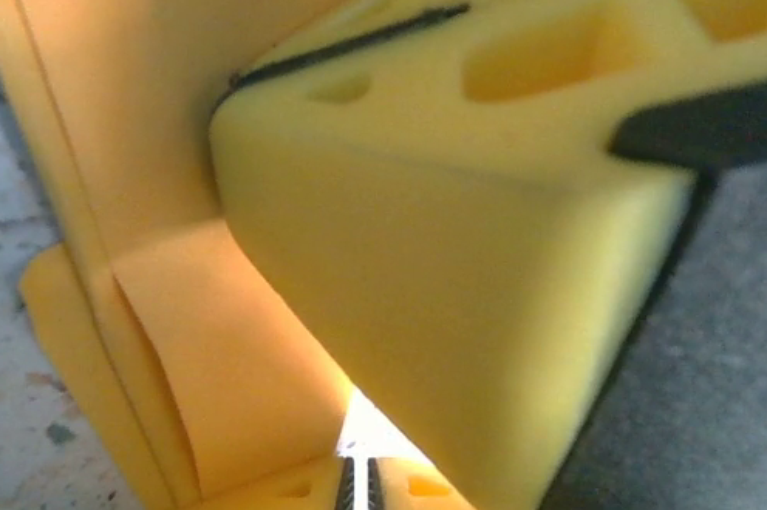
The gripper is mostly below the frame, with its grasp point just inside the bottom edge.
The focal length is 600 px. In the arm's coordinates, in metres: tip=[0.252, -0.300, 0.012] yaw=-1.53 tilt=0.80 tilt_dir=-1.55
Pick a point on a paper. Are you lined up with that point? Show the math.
Paper: pixel (164, 81)
Spot straight below the gripper: (341, 473)
Gap right in the picture: about -0.021 m
Gap up in the picture: about 0.064 m
Picture right, in the arm's axes = (cos(yaw), sin(yaw)) = (cos(-1.53), sin(-1.53)) = (0.041, -0.999)
Picture up, in the arm's axes = (-sin(yaw), cos(yaw)) = (0.999, 0.041)
Move = gap right * picture right + gap up * picture up = -0.021 * (0.041, -0.999) + 0.064 * (0.999, 0.041) = (0.063, 0.024) m
New position = tip + move = (0.252, -0.300) + (0.063, 0.024) = (0.315, -0.276) m
Length of the move = sqrt(0.063^2 + 0.024^2) = 0.067 m
Lined up (within 0.02 m)? 0.067 >= 0.02, so no
